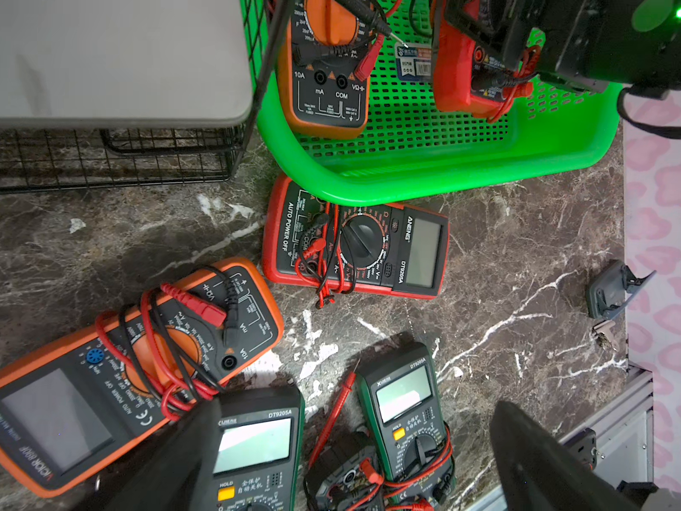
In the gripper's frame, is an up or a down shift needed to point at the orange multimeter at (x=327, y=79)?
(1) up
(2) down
(1) up
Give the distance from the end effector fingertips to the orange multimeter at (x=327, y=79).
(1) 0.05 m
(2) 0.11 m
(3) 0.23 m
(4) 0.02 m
(3) 0.23 m
